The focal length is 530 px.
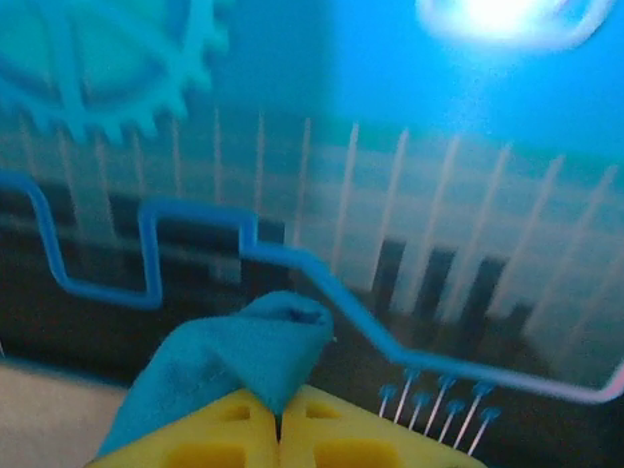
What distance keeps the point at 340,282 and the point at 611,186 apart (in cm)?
23.5

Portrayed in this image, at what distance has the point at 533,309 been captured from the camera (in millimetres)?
483

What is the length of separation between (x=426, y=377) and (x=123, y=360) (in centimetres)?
36.7

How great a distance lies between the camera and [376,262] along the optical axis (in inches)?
18.97

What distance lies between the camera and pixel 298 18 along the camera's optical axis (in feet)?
1.187

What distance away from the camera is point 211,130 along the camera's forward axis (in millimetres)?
427

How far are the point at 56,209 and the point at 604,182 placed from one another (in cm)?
48.6

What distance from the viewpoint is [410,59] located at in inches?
14.48

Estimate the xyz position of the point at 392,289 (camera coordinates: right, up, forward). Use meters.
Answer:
(0.074, -0.052, 0.499)

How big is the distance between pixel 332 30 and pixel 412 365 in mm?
352

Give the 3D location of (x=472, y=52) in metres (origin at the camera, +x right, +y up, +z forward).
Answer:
(0.108, 0.123, 0.359)

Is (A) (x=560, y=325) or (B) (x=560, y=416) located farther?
(B) (x=560, y=416)

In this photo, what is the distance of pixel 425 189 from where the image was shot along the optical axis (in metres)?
0.428

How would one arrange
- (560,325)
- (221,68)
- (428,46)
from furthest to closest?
(560,325) > (221,68) > (428,46)

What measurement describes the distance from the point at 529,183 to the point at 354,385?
0.303 m

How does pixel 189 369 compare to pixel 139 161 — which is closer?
pixel 189 369

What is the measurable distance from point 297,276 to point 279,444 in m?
0.439

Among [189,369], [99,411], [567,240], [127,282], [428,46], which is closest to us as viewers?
[189,369]

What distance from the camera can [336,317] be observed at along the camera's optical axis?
1.753ft

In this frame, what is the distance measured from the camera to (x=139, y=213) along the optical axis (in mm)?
496

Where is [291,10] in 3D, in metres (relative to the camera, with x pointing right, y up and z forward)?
(-0.014, 0.156, 0.360)

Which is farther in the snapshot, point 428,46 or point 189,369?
point 428,46

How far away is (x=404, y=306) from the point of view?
509 mm
